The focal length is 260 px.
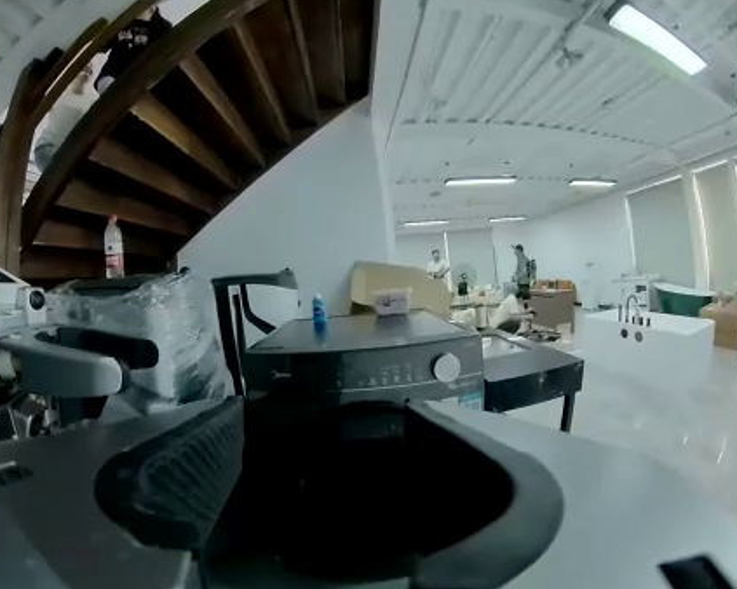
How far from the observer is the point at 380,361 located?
1.991ft

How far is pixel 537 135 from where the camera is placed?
286.1 centimetres

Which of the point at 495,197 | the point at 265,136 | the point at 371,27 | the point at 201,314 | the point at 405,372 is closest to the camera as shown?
the point at 405,372

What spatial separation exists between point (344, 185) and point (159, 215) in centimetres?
140.5

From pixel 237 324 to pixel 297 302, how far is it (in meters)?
0.41

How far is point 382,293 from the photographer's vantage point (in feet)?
3.44

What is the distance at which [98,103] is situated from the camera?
21.87 inches

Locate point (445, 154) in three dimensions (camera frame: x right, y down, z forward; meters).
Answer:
(1.131, -1.926, 3.412)

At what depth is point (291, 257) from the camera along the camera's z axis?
195.7cm

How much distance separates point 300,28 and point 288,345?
154.1 cm

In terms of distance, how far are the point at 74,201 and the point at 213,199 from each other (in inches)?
43.67

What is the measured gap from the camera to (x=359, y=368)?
604 millimetres

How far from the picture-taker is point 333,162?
1934mm

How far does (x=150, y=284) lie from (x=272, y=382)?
1.602 ft

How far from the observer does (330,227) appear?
1990 millimetres

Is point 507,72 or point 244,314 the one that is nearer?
point 244,314

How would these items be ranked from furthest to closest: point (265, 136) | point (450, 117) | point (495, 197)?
1. point (495, 197)
2. point (450, 117)
3. point (265, 136)

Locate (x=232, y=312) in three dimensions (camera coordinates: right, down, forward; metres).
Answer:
(-0.793, 0.120, 1.416)

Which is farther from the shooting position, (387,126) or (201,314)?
(387,126)

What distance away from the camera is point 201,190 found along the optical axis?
158.1 cm

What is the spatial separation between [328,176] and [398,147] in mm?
1615

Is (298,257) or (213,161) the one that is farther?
(298,257)

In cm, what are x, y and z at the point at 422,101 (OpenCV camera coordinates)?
(59.6, -184.4, 221.2)
